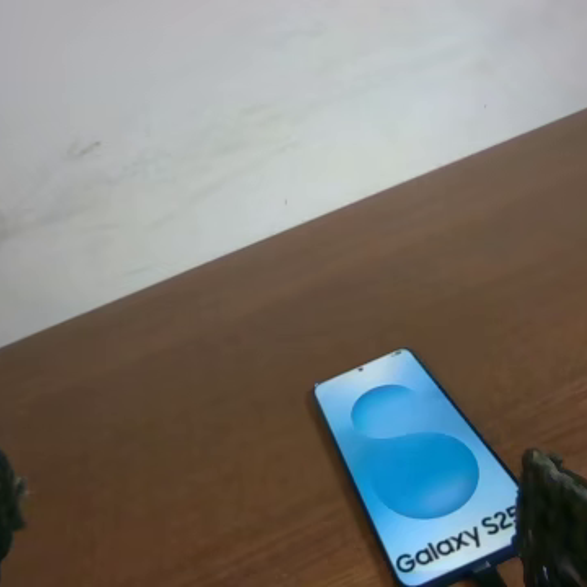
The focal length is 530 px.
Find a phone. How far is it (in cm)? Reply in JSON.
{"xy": [436, 488], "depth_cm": 27.2}
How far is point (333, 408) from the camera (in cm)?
34.6
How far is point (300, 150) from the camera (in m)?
0.603
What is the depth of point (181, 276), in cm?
62.8
